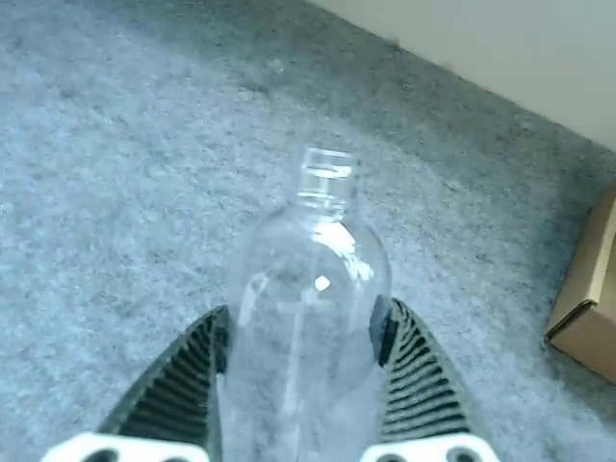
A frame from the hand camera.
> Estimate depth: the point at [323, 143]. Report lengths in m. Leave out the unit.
0.327
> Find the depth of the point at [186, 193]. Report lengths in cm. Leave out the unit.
26.8
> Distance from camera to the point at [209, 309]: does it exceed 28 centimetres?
no
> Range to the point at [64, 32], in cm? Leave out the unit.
36.9
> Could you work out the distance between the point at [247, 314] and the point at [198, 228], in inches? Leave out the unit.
5.7
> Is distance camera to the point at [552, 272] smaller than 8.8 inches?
no
